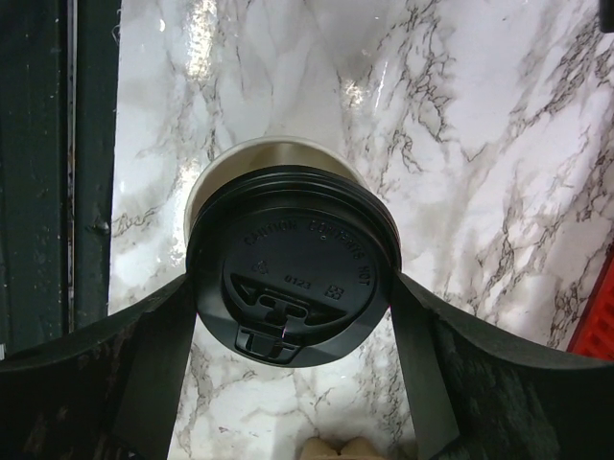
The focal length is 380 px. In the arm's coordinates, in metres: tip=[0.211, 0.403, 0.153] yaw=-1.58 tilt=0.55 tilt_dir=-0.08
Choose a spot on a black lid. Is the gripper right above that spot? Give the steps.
Black lid: pixel (295, 254)
Where the gripper would land: (294, 281)
Error right in the image ≈ 0.000 m
Error up in the image ≈ 0.014 m
Image right, in the arm's axes = (cos(yaw), sin(yaw)) = (cos(-1.58), sin(-1.58)) = (-0.009, -1.000)
Image up, in the arm's axes = (-sin(yaw), cos(yaw)) = (1.000, -0.009)
Move = error right · image right + error up · image up = 0.000 · (-0.009, -1.000) + 0.014 · (1.000, -0.009) = (0.014, 0.000) m
New position = tip + move = (0.211, 0.403) + (0.014, 0.000) = (0.225, 0.403) m
Distance to move = √(0.014² + 0.000²) = 0.014 m
Lined up (within 0.02 m)? 0.014 < 0.02, so yes
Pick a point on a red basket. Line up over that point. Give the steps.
Red basket: pixel (593, 337)
Where the gripper would land: (294, 281)
Error right in the image ≈ 0.237 m
Error up in the image ≈ -0.113 m
Image right, in the arm's axes = (cos(yaw), sin(yaw)) = (cos(-1.58), sin(-1.58)) = (-0.009, -1.000)
Image up, in the arm's axes = (-sin(yaw), cos(yaw)) = (1.000, -0.009)
Move = error right · image right + error up · image up = 0.237 · (-0.009, -1.000) + (-0.113) · (1.000, -0.009) = (-0.115, -0.236) m
New position = tip + move = (0.211, 0.403) + (-0.115, -0.236) = (0.096, 0.167) m
Distance to move = √((-0.115)² + (-0.236)²) = 0.263 m
Lined up before moving (within 0.02 m)? 0.263 ≥ 0.02, so no
